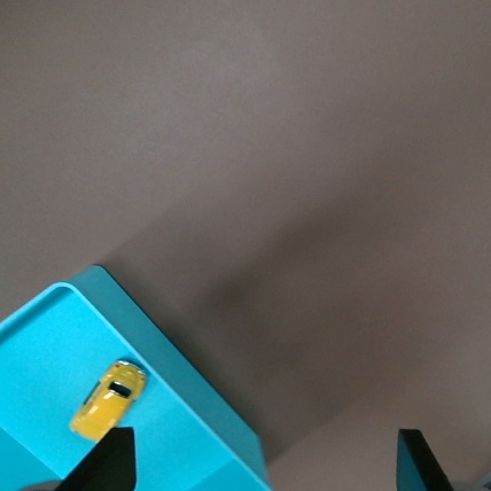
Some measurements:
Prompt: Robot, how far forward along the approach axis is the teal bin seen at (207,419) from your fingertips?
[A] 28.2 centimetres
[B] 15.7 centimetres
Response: A

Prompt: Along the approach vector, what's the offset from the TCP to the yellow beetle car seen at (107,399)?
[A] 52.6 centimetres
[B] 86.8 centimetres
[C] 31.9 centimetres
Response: C

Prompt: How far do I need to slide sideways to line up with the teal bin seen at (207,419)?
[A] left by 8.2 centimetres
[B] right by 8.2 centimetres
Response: A

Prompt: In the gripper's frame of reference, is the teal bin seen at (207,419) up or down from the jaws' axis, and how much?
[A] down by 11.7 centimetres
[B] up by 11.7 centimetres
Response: A

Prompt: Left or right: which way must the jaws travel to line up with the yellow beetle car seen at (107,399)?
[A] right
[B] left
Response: B

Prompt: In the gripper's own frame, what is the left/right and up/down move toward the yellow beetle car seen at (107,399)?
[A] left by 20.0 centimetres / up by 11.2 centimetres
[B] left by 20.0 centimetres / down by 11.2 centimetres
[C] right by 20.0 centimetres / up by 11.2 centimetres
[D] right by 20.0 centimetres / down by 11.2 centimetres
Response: B

